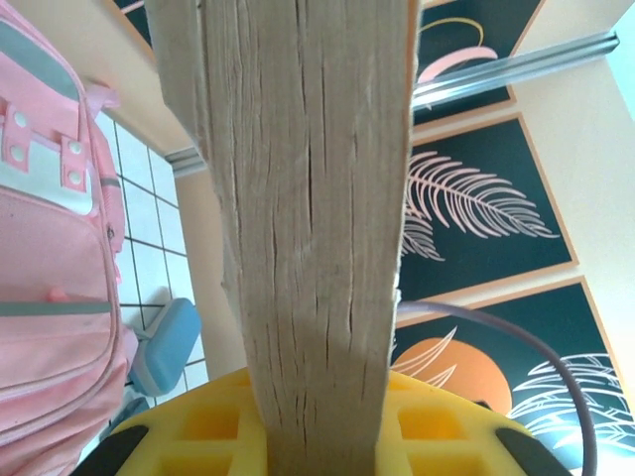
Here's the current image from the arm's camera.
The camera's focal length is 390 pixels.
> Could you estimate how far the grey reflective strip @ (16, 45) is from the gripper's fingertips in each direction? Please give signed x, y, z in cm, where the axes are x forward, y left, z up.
(25.5, 27.0, 20.9)
